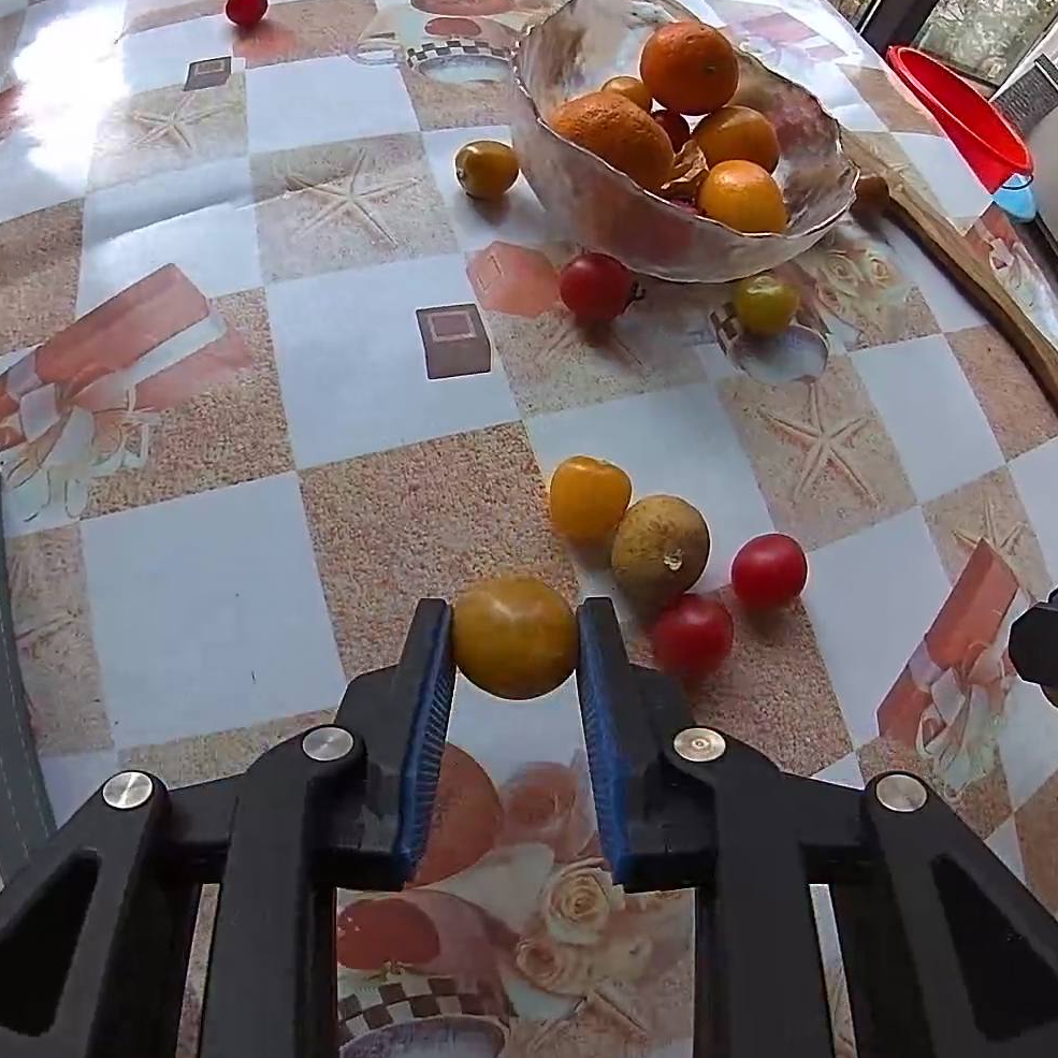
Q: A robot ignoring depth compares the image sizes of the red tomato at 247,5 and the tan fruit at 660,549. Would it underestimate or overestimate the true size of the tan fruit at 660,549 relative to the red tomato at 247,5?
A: overestimate
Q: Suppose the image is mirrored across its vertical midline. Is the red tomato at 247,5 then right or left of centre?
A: right
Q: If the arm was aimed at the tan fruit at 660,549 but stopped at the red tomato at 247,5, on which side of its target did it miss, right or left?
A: left
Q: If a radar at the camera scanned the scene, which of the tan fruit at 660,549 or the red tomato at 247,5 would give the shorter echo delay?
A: the tan fruit
